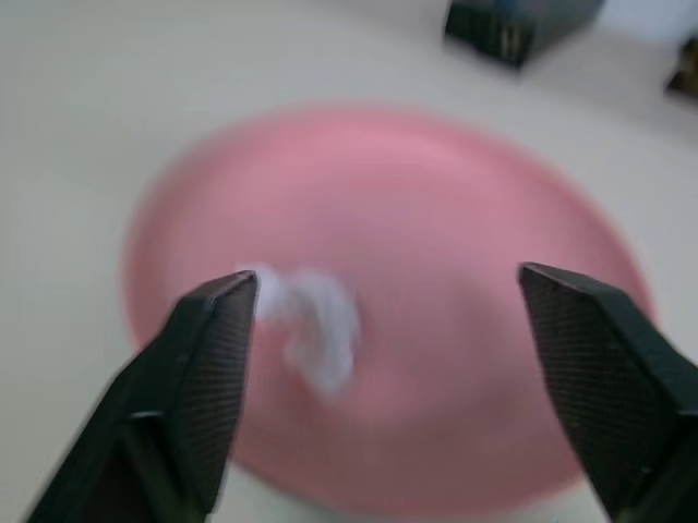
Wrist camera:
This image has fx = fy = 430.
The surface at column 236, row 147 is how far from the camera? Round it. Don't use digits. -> Twenty centimetres.
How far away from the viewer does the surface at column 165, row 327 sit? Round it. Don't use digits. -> Seven centimetres.
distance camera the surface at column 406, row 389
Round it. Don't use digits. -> Fifteen centimetres.
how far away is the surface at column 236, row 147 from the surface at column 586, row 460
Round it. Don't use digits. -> Eighteen centimetres.
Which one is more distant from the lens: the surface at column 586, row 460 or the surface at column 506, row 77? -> The surface at column 506, row 77.
